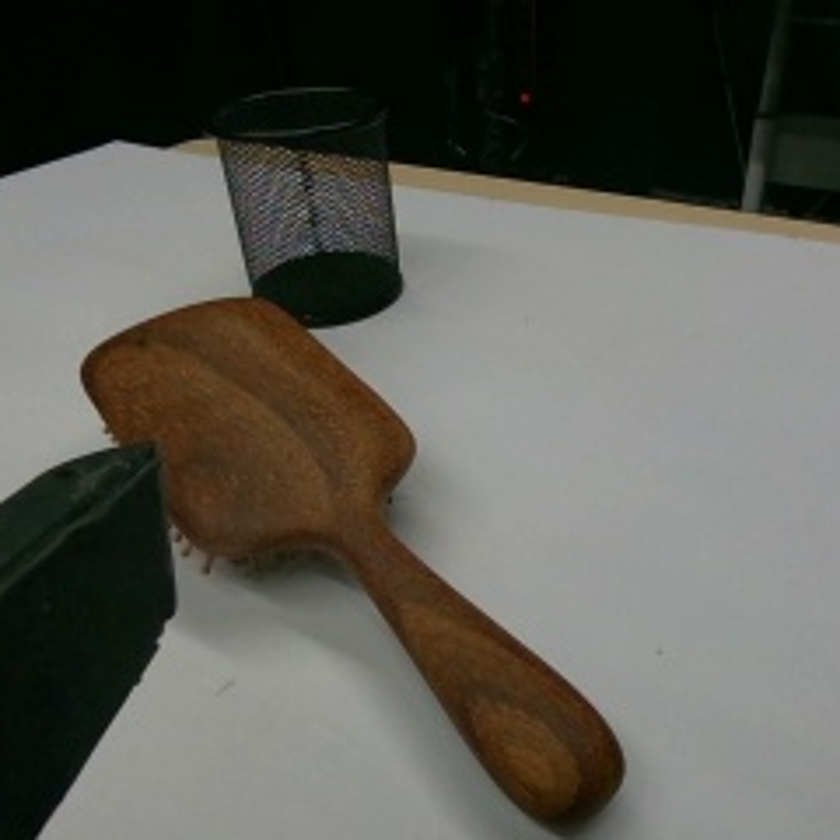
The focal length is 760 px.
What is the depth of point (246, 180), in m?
0.351
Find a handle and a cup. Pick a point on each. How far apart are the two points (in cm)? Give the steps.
Handle: at (537, 733), depth ≈ 17.3 cm
Cup: at (299, 152), depth ≈ 33.7 cm
Offset across the image ≈ 21.1 cm
Depth offset = 33.7 − 17.3 = 16.4 cm
Total distance = √(offset across the image² + depth offset²) = √(21.1² + 16.4²) = 26.7 cm
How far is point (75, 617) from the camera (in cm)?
6.4
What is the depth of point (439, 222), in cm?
49.7
